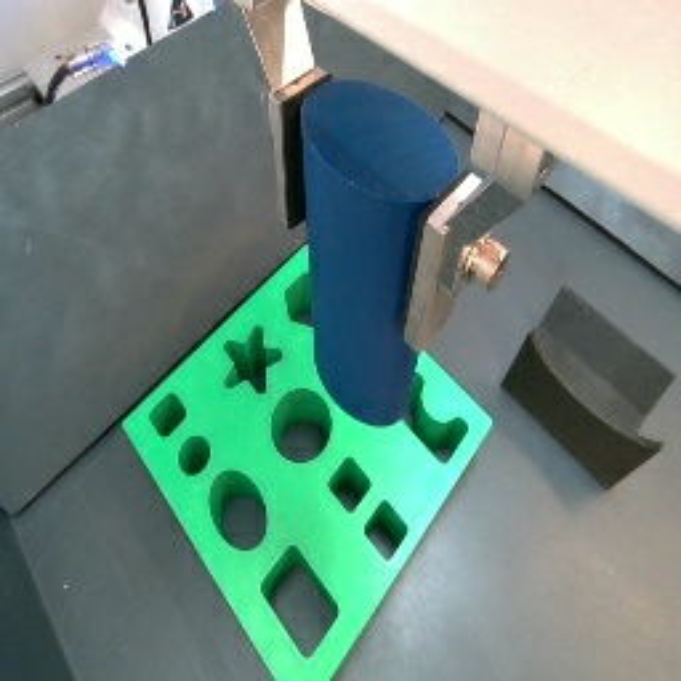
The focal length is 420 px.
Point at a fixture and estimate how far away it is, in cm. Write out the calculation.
Location: (586, 381)
Edges: (553, 437), (631, 343)
Apparent span = sqrt((631 - 553)**2 + (437 - 343)**2) = 122 px
Real span ~ 11.4 cm
Distance from the camera = focal length * real span / apparent span = 420 * 11.4 / 122 = 39.2 cm
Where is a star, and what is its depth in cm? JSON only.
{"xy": [254, 365], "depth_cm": 42.2}
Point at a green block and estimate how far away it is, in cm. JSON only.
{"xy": [238, 498], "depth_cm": 38.0}
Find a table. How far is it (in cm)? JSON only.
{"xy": [570, 562], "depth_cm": 36.4}
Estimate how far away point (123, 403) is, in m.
0.410
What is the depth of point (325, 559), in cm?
31.6
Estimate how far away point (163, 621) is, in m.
0.342
